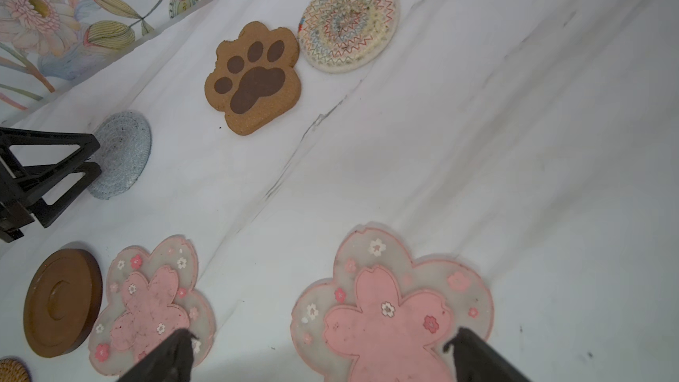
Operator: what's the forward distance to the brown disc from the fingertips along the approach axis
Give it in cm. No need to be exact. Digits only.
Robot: 16
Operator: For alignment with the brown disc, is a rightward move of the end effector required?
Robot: no
